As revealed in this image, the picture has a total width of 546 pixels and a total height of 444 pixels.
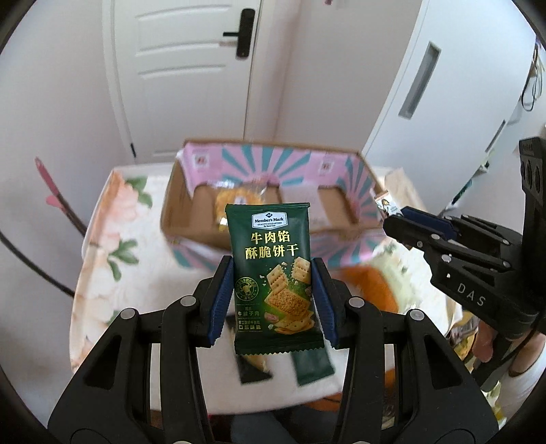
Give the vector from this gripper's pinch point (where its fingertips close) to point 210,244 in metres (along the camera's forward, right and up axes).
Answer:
(0.093, -0.069, -0.005)

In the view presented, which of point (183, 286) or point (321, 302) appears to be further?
point (183, 286)

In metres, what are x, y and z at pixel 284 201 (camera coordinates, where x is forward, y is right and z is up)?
(0.357, 0.019, 0.012)

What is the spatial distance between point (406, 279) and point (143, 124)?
139.5cm

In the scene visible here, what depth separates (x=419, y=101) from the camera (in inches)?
13.50

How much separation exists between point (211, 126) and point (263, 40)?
1.926 feet

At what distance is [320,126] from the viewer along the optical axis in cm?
66.0

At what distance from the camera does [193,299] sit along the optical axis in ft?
0.25

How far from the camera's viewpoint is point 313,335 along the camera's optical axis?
4.02 inches

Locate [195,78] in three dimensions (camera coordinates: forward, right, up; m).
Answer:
(0.886, -0.405, 0.679)

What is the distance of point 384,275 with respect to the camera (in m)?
0.27

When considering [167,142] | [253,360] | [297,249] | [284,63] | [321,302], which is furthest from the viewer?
[167,142]

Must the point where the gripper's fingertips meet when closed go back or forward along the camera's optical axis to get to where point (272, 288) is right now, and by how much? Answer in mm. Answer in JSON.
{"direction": "back", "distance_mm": 21}

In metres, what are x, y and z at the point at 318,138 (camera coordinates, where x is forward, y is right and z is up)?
(0.687, 0.155, 0.243)

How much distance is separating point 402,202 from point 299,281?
434 millimetres

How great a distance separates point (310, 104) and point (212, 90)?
1.899ft

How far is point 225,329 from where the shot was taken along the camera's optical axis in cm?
23.6

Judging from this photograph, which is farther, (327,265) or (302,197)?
(302,197)

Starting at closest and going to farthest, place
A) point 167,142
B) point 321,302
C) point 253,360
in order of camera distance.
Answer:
point 321,302 → point 253,360 → point 167,142

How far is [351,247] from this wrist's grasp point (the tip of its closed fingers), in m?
0.19

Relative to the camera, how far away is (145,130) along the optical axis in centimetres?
104.4

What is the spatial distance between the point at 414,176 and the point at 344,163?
390 mm

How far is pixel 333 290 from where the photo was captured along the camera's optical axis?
0.09 m

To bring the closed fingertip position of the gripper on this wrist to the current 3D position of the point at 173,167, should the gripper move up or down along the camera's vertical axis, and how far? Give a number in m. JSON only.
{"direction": "up", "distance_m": 0.091}

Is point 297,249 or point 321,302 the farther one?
point 297,249

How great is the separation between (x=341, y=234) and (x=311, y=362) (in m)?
0.17

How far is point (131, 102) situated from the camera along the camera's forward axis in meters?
0.87
